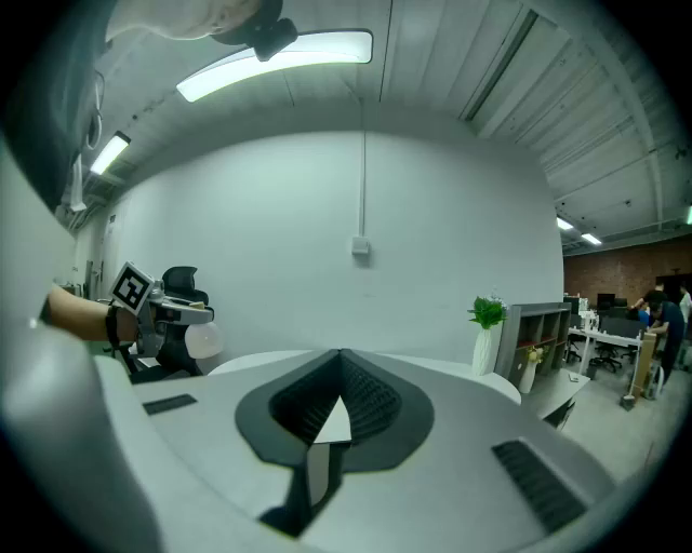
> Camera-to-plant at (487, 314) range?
That's 52.5 cm.
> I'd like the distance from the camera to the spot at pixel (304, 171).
Roughly 92.2 cm from the viewpoint.
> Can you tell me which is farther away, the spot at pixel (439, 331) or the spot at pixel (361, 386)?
My answer is the spot at pixel (439, 331).
